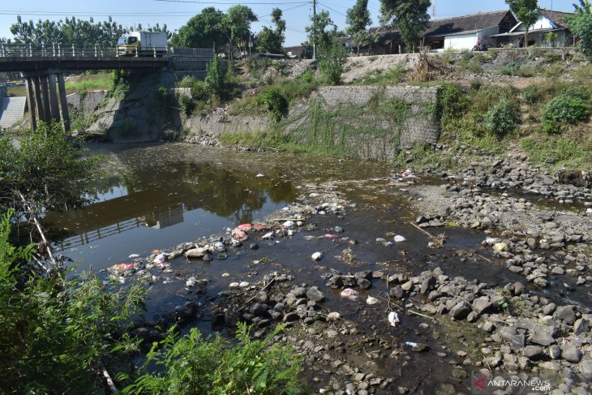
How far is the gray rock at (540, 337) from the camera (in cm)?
562.1
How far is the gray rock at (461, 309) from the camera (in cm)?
638.3
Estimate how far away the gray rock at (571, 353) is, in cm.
531.2
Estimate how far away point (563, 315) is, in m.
6.10
